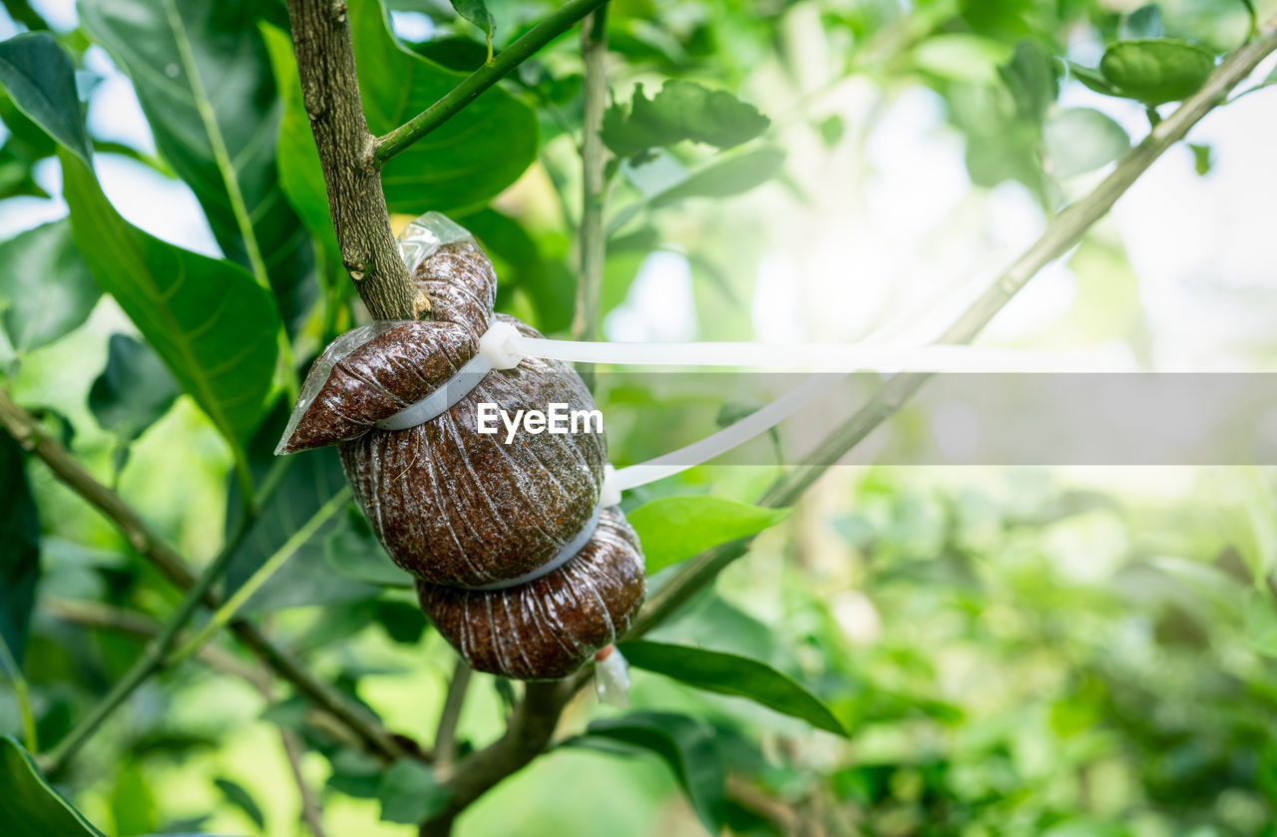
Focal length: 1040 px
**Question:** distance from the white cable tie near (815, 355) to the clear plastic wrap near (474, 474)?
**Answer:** The distance separating the white cable tie near (815, 355) and the clear plastic wrap near (474, 474) is roughly 3.0 inches.

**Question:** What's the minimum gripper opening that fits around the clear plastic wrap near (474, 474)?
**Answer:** A grasp on the clear plastic wrap near (474, 474) requires a jaw opening of about 1.9 inches.

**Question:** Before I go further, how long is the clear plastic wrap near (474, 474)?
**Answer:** The longest visible dimension of the clear plastic wrap near (474, 474) is 3.6 inches.

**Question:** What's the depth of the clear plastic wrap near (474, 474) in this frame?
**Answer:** From where the picture was taken, the clear plastic wrap near (474, 474) is about 7.9 inches away.

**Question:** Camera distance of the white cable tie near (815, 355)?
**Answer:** From the viewpoint of this photo, the white cable tie near (815, 355) is 8.8 inches away.

